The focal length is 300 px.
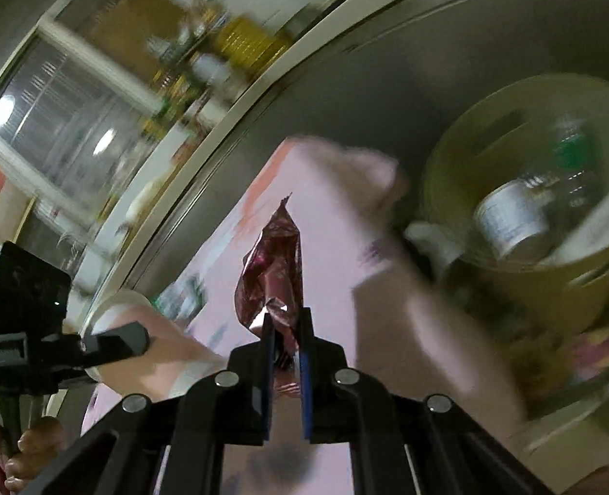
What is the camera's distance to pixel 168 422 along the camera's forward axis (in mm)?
66

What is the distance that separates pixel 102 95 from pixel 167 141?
545 millimetres

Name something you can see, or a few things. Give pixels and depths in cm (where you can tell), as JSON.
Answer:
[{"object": "wrapper", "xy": [273, 275], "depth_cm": 13.1}, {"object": "bin", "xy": [527, 285]}]

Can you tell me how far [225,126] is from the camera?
0.782m

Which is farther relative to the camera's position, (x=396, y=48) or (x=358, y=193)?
(x=396, y=48)

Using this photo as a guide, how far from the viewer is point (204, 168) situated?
794 mm

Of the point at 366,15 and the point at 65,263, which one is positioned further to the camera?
the point at 65,263

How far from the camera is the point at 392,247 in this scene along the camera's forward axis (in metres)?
0.191

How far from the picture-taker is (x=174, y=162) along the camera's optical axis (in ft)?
3.781

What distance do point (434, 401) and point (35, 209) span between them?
168.3 cm

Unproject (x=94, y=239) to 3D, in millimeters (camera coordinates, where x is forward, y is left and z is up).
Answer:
(1128, 967, 40)

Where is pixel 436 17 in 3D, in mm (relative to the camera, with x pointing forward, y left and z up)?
(291, -189, 317)

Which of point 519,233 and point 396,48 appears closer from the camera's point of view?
point 519,233

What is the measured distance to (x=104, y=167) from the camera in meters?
1.178

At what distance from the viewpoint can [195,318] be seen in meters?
0.384

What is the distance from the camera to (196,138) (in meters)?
1.152

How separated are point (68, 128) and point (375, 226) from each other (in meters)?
1.683

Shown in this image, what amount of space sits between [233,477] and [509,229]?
0.253 m
